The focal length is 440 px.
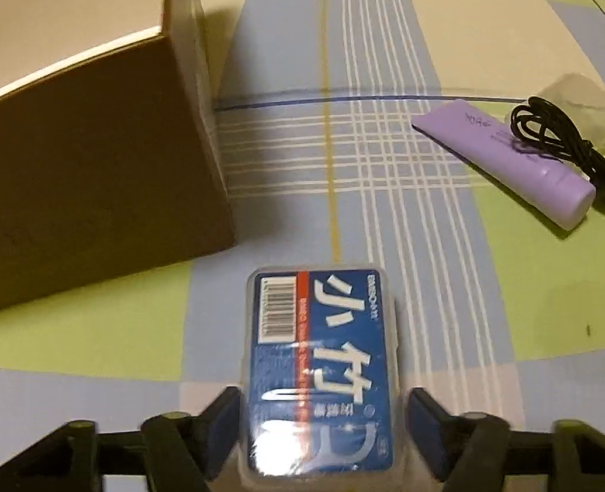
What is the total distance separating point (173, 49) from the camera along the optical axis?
0.116 metres

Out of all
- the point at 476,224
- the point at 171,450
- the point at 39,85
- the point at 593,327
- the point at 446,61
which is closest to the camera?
the point at 171,450

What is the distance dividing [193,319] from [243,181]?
0.080m

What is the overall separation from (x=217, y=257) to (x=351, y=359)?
0.094 metres

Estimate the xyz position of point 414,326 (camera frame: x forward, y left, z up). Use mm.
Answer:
(180, -48, -34)

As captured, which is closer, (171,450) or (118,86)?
(171,450)

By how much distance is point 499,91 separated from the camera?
0.849ft

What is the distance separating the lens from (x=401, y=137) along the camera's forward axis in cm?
24.0

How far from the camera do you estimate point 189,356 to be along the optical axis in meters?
0.180

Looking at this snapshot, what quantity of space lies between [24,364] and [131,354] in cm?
6.4

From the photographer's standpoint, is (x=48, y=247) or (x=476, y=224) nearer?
(x=48, y=247)

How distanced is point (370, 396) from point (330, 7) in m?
0.314

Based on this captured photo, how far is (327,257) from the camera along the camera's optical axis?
202 mm

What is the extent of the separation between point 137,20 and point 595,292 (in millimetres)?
380

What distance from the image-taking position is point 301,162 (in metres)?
0.235

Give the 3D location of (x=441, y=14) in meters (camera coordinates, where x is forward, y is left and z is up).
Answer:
(0.312, -0.110, 0.194)

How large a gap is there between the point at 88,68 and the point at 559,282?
213mm

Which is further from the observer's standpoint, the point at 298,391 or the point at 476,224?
the point at 476,224

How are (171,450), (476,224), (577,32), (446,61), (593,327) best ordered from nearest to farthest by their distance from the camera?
(171,450) < (593,327) < (476,224) < (446,61) < (577,32)

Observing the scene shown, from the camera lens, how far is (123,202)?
0.162m

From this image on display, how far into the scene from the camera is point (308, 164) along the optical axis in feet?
0.766

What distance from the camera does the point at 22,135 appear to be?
12.0 centimetres

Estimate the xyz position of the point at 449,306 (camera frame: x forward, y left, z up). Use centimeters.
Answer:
(18.3, -6.5, -2.6)
